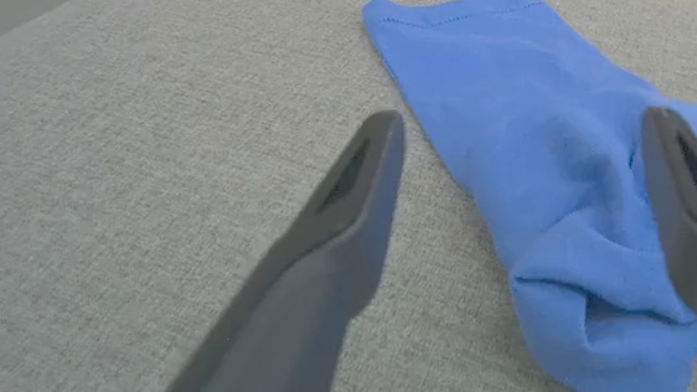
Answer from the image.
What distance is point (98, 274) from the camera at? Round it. 22 centimetres.
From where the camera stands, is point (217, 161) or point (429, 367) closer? Point (429, 367).
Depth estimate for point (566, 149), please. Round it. 20 centimetres.
